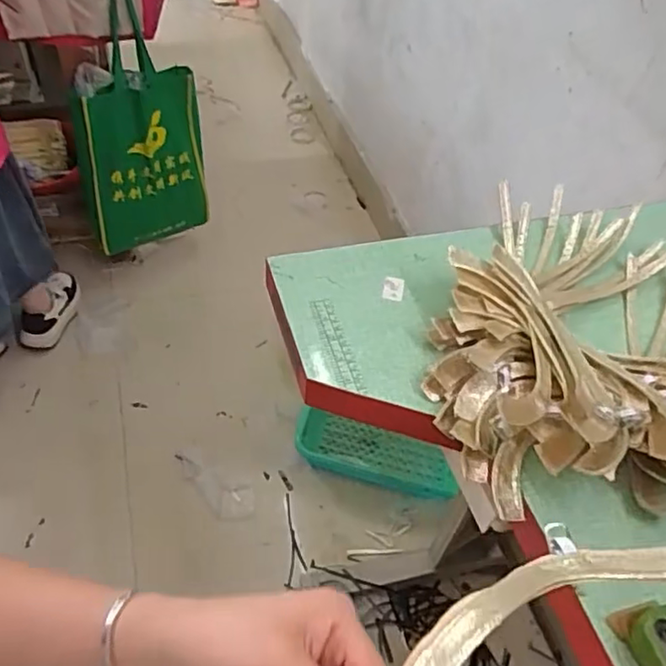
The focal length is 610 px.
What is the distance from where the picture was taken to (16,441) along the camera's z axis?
131.3 centimetres

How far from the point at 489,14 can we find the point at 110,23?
75.2 cm

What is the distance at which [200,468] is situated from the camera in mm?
1258

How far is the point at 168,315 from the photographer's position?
153.2 cm

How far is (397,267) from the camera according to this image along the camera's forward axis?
0.645 meters

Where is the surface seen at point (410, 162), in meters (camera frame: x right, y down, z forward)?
(0.212, -0.468, 1.701)

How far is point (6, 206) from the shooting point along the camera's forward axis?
3.573ft

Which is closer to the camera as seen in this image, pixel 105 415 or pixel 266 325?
pixel 105 415

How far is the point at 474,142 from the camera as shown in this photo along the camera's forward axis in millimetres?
1356

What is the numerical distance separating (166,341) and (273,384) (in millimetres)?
289

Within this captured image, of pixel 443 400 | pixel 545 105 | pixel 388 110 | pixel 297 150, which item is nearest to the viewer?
pixel 443 400

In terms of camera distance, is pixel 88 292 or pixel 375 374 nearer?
pixel 375 374

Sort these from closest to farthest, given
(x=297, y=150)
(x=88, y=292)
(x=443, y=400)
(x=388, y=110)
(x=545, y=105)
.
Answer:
1. (x=443, y=400)
2. (x=545, y=105)
3. (x=88, y=292)
4. (x=388, y=110)
5. (x=297, y=150)

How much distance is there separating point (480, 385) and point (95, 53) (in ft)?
3.764

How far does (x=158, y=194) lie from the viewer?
1.469 meters

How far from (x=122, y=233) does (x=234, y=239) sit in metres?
0.343

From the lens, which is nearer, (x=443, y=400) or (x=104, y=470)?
(x=443, y=400)

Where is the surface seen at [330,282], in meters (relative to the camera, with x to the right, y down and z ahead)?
(-0.004, -0.050, 0.615)

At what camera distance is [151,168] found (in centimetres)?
140.3

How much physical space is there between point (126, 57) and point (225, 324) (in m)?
0.652

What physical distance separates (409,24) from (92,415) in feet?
4.037

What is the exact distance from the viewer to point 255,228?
5.923 ft

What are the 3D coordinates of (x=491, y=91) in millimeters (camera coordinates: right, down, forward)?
(311, -478, 1239)
